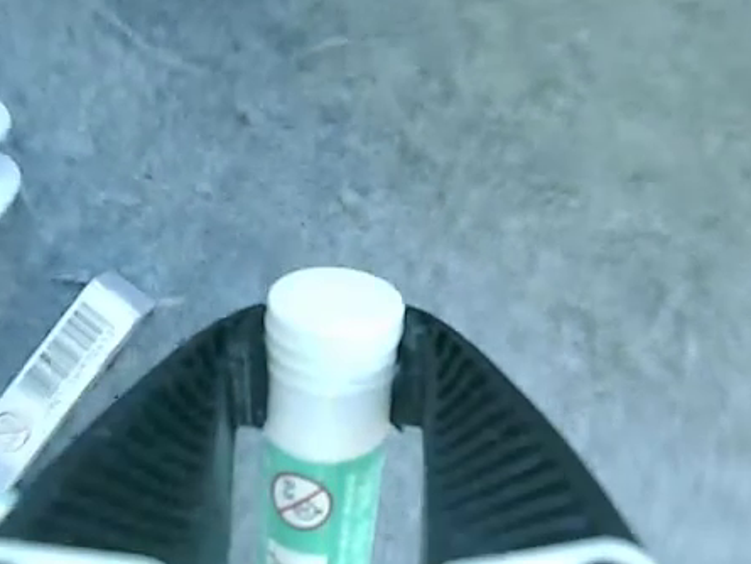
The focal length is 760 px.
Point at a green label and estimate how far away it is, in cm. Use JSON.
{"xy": [319, 504], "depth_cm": 12.2}
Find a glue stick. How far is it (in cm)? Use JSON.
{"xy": [334, 321], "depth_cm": 11.3}
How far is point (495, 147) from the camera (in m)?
0.209
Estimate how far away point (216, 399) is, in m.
0.104
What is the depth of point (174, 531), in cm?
8.1
